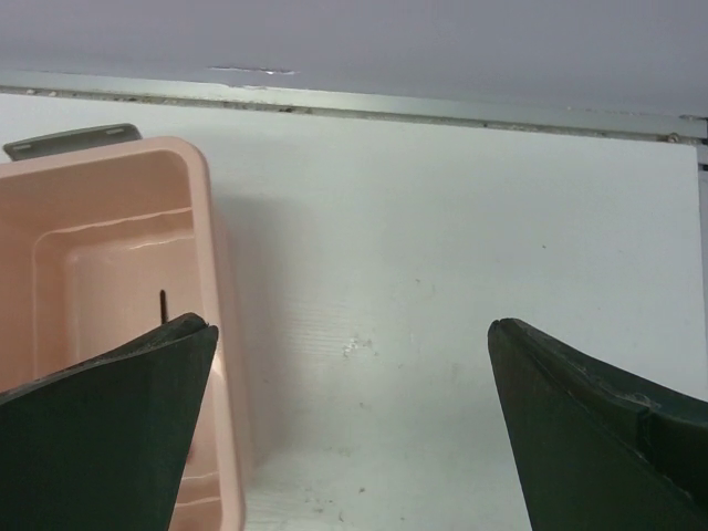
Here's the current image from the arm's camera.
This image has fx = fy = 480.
(1) farther from camera: the bin at [214, 278] or point [533, 357]? Reply in plain English.
Solution: I'd go with the bin at [214, 278].
(2) camera to point [673, 209] distance pls
Reply in plain English.
Solution: It's roughly 18.5 inches from the lens.
(3) What's the camera's distance to point [430, 402]? Reply in plain English.
Solution: I'd say 17.4 inches.
(4) depth from camera for point [334, 485]
Reply in plain English.
Solution: Roughly 17.0 inches.
